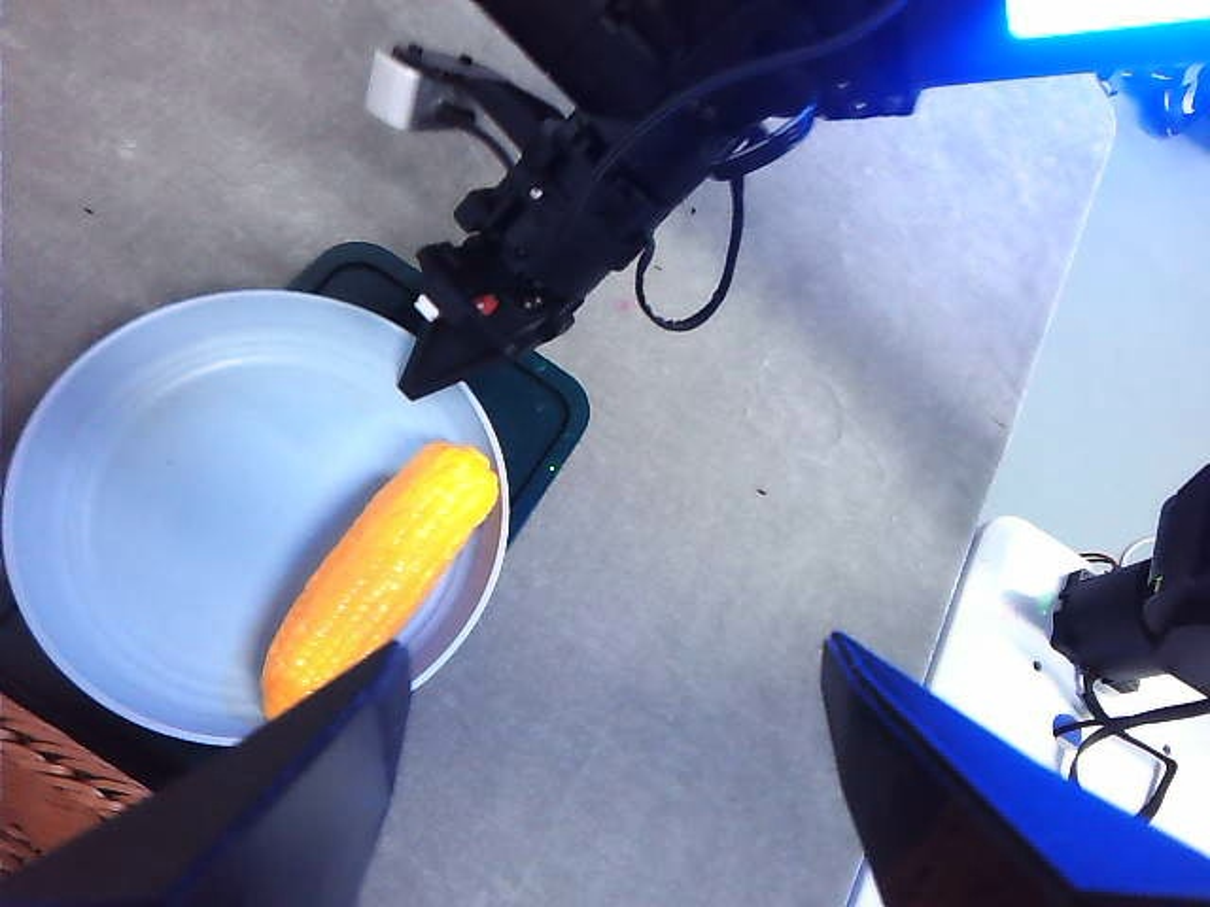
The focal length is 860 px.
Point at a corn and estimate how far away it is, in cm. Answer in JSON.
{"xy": [413, 528], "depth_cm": 37.4}
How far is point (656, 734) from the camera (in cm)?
42.1
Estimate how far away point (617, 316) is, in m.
0.504
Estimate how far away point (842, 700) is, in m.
0.112
